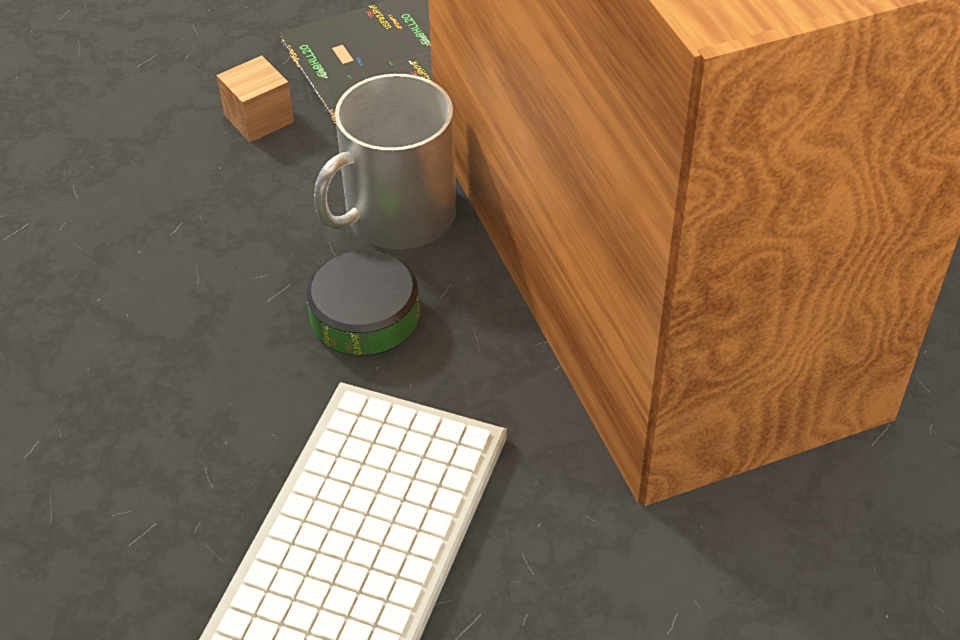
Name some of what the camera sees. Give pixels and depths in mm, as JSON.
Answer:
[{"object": "can", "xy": [363, 302], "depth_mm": 1045}]

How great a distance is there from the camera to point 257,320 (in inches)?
42.58

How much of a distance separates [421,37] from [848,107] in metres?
0.633

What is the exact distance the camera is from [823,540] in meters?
0.943

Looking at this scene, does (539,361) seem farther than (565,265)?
Yes

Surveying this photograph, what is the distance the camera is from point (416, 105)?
3.702 feet

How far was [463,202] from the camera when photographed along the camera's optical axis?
45.92 inches

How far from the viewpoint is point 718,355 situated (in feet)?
2.832

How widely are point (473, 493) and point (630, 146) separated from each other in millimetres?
288

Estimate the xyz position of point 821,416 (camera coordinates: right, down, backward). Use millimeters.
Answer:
(237, 67, -966)

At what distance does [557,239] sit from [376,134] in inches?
9.79

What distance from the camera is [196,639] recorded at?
0.899 m

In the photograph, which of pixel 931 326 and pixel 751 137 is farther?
pixel 931 326

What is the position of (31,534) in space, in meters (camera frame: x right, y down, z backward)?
(-0.308, 0.147, -0.954)

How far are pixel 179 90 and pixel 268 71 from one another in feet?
0.347

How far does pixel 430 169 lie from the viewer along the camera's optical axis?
1078mm

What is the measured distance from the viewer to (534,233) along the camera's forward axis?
1016 millimetres

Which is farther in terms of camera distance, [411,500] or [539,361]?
[539,361]
